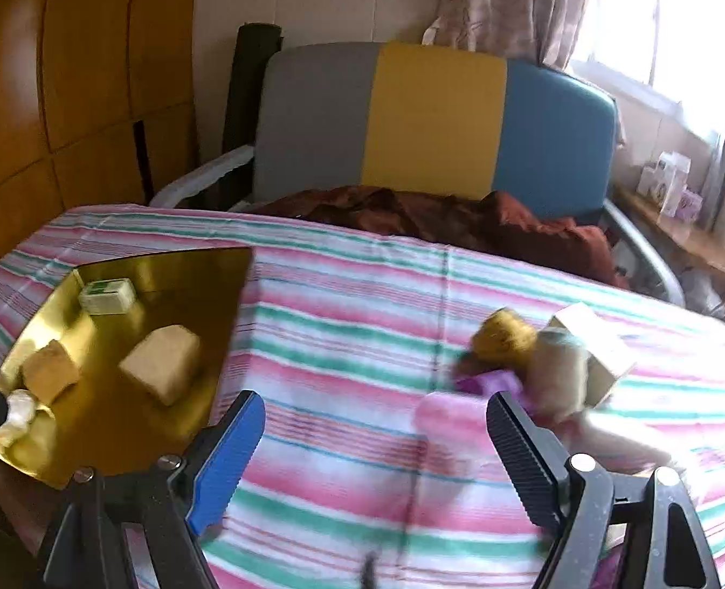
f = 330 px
closest to lens, the gold metal tray at pixel (221,335) or the small carton at pixel (598,351): the small carton
the beige bottle at pixel (560,373) depth estimate: 23.2 cm
deeper object, the pink roll at pixel (450,418) vs the yellow ball at pixel (506,338): the yellow ball
distance between point (225,323) and the green-and-white box at pixel (108,296): 16.1 cm
depth to the green-and-white box at pixel (108,296): 30.5 cm
closer to camera (point (128,325) vs point (193,400)): point (193,400)
camera depth of point (248,568): 14.2 cm
